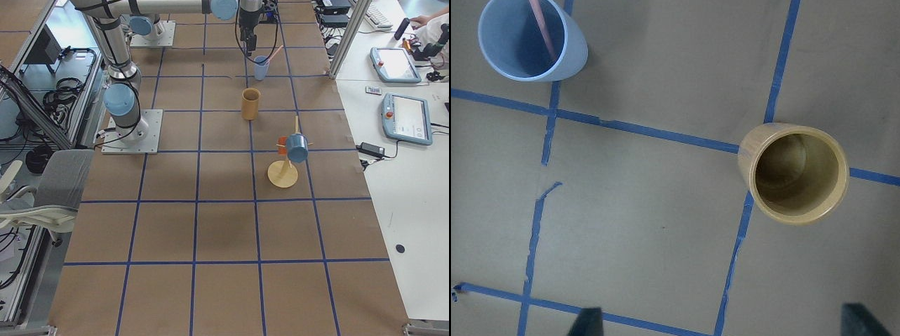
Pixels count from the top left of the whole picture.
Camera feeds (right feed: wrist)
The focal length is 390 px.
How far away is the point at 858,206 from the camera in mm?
440

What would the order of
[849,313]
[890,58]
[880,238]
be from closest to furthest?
[849,313] < [890,58] < [880,238]

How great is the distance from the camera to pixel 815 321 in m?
0.467

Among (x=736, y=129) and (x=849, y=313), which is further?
(x=736, y=129)

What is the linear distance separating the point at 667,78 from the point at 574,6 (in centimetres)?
12.8

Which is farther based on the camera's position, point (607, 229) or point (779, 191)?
point (607, 229)

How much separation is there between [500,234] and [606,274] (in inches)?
5.49

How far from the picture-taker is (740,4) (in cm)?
41.9

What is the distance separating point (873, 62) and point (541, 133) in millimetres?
379

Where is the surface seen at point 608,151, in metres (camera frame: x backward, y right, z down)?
(-0.457, -0.077, -0.019)

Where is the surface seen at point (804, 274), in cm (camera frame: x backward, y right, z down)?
(-45.9, 15.4, 12.8)

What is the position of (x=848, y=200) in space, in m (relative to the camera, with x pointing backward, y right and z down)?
(-0.441, 0.198, 0.037)

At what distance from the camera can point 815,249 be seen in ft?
1.486

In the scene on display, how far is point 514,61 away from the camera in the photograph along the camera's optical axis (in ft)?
1.291

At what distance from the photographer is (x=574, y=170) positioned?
0.465 meters

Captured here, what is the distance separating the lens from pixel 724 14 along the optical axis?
42.2 centimetres

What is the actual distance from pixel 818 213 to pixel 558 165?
298mm

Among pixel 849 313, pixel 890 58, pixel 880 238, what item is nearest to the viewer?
pixel 849 313

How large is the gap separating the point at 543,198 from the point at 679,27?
0.254m

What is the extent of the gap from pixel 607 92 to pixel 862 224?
32.9cm

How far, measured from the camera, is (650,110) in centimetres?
44.5

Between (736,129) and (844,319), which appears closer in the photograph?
(844,319)

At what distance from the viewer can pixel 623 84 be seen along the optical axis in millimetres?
444
